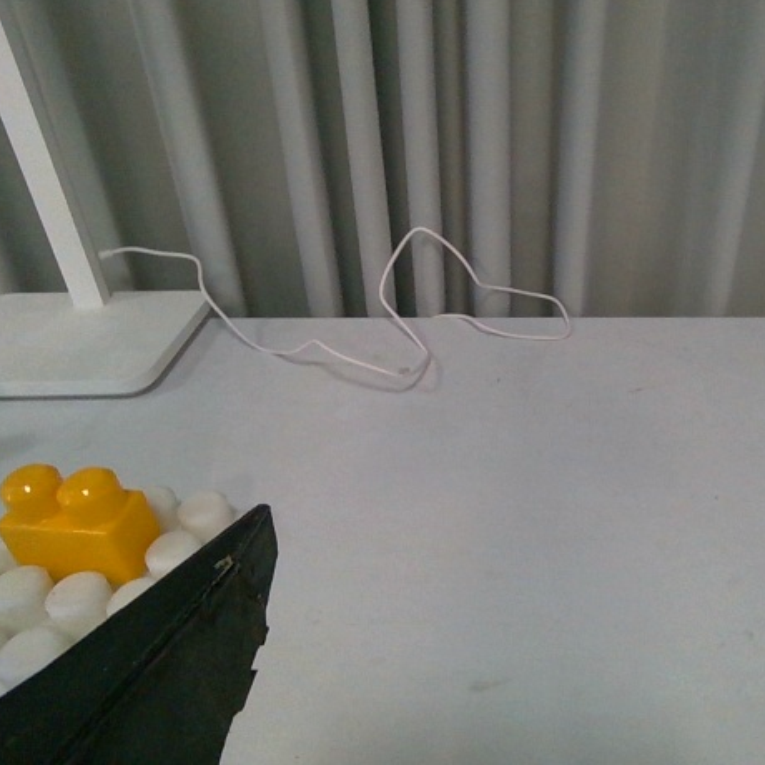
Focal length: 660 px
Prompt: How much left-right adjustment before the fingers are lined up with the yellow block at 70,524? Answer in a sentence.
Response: Lining my fingers up with the yellow block at 70,524 takes a sideways move of 7.6 in to the left.

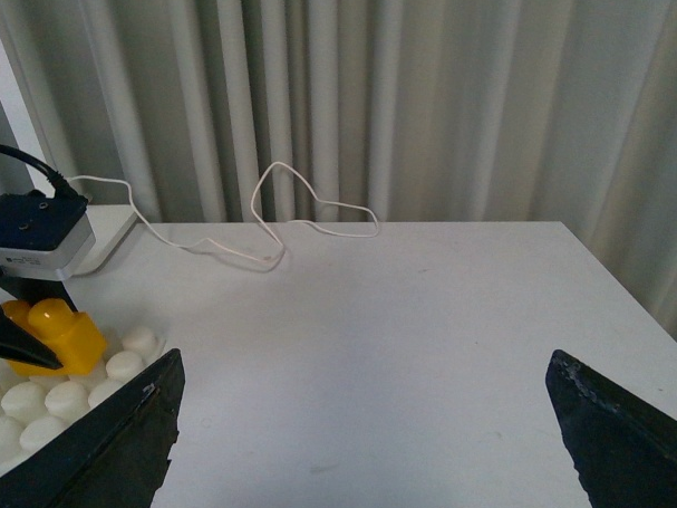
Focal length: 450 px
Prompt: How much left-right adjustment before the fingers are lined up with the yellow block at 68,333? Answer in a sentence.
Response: Lining my fingers up with the yellow block at 68,333 takes a sideways move of 6.9 in to the left.

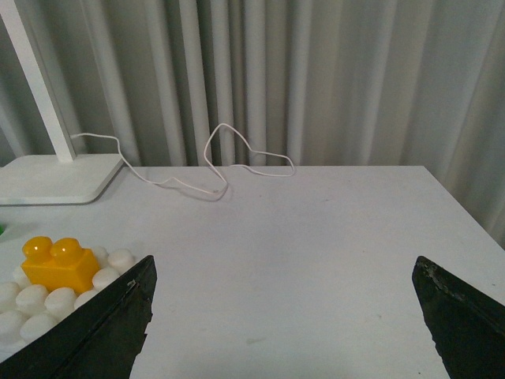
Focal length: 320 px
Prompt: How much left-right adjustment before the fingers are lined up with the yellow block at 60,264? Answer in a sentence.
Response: Lining my fingers up with the yellow block at 60,264 takes a sideways move of 7.5 in to the left.

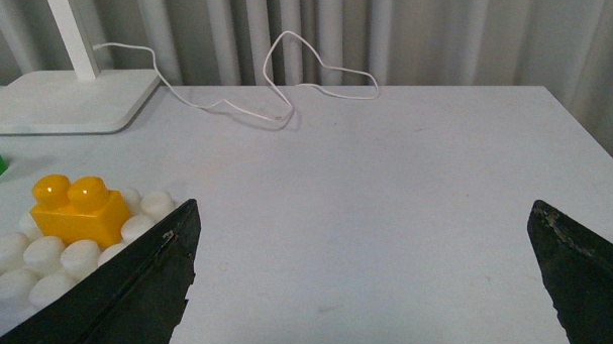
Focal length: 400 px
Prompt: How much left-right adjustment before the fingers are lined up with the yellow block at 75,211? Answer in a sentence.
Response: Lining my fingers up with the yellow block at 75,211 takes a sideways move of 7.6 in to the left.

